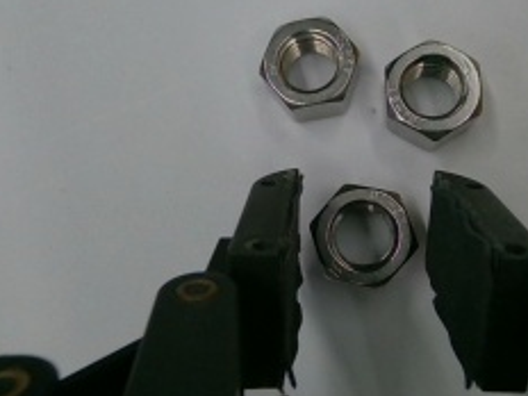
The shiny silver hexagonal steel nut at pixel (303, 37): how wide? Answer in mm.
22 millimetres.
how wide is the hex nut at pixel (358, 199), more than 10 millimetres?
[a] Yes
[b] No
[a] Yes
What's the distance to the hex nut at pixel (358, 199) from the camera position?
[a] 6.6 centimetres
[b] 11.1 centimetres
[b] 11.1 centimetres
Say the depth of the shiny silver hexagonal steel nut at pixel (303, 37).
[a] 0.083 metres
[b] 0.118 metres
[b] 0.118 metres
